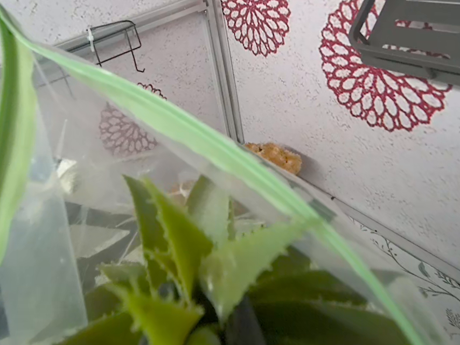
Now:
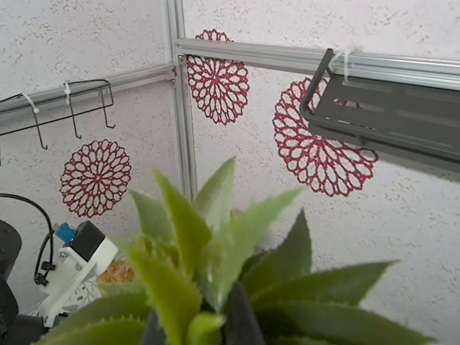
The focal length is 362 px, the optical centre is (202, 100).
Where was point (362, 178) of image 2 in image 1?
[430, 111]
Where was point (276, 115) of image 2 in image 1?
[323, 42]
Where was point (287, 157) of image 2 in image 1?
[338, 89]
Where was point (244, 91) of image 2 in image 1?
[284, 17]
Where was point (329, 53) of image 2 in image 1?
out of view
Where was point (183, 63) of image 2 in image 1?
out of view
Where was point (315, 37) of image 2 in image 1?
out of view
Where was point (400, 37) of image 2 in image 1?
out of view
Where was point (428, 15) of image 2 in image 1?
out of view
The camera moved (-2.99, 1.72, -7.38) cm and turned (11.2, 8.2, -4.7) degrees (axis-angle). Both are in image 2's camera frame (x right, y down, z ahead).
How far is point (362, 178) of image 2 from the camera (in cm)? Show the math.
Same point in image 1: (430, 111)
Lens distortion: small, but non-square pixels can throw off triangulation
Estimated depth ≈ 61.5 cm
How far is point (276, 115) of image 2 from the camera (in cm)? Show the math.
Same point in image 1: (323, 42)
Lens distortion: small
With the camera's turn undone = (323, 42) rotated by (-11.2, -8.2, 4.7) degrees = (268, 122)
Parallax in x = 268 - 276 = -8 px, too small to triangulate
Estimated depth ≈ 72.7 cm
